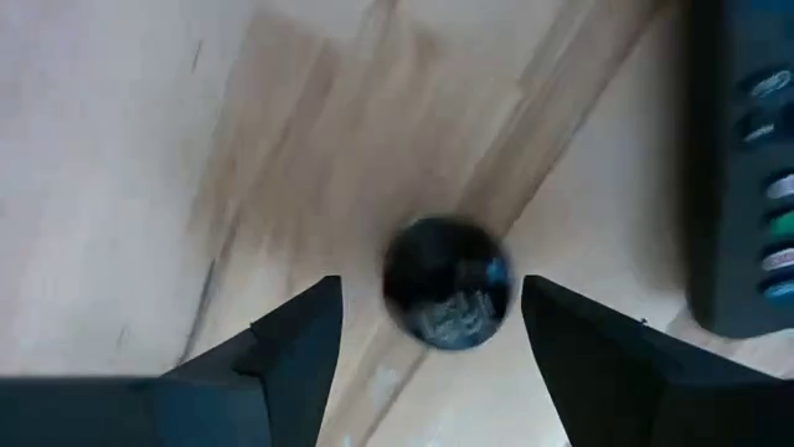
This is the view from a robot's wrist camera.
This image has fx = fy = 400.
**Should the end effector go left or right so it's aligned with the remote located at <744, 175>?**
right

